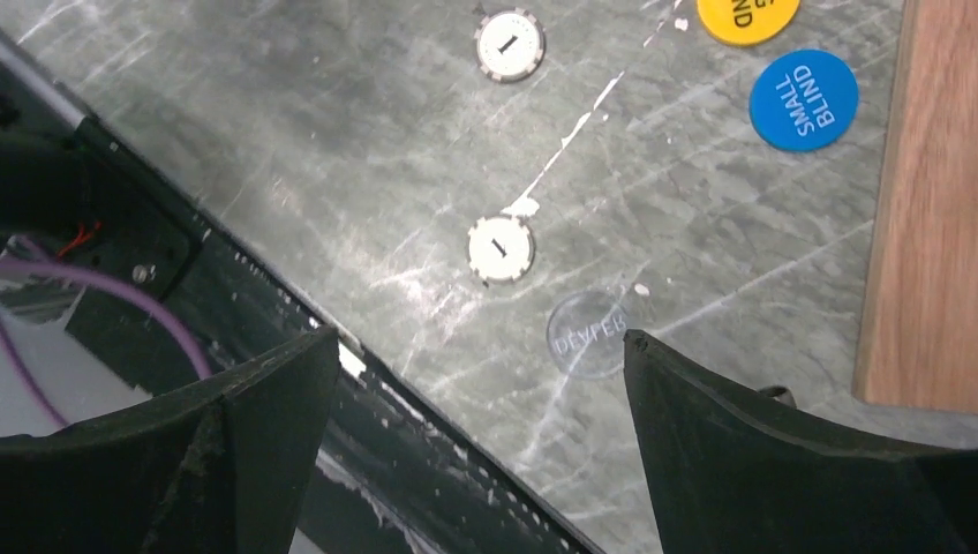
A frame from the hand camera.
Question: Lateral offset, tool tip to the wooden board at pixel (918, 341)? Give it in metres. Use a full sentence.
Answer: To be in line with the wooden board at pixel (918, 341), the fingertips should slide 0.21 metres right.

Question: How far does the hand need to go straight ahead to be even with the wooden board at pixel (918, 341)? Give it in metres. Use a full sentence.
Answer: Ignoring sideways offset, the wooden board at pixel (918, 341) is ahead of the fingertips along the gripper's axis by 0.05 metres.

